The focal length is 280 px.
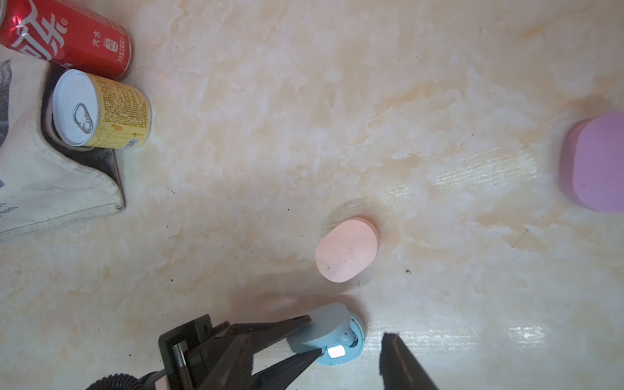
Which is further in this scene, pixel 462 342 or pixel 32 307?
pixel 32 307

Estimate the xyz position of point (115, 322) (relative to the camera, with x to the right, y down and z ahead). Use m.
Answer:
(-0.267, 0.161, 0.381)

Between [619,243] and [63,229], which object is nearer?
[619,243]

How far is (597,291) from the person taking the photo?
0.200 m

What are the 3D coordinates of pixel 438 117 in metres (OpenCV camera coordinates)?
(0.106, -0.060, 0.231)

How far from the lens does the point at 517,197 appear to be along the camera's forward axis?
0.215 meters

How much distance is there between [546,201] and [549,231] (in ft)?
0.069

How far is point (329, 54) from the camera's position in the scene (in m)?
0.261

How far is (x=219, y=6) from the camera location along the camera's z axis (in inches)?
11.86

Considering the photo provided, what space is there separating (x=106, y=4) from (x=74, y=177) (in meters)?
0.212

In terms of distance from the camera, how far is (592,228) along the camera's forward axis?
0.200m

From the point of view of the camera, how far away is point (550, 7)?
0.663ft

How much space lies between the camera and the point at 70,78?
0.297 metres

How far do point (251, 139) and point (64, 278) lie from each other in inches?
14.52

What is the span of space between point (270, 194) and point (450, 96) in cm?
18.4

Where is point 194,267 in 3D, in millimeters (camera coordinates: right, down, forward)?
(-137, 79, 328)

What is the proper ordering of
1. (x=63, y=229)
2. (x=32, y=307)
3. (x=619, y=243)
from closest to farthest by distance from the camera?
(x=619, y=243)
(x=63, y=229)
(x=32, y=307)

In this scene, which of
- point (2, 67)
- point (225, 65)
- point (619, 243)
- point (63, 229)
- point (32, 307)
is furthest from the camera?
point (32, 307)

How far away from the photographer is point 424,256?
9.42 inches

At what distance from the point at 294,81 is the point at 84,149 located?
263 mm

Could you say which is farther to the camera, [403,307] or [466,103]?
[403,307]

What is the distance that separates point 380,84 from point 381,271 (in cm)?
15.6

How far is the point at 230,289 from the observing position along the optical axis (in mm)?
312
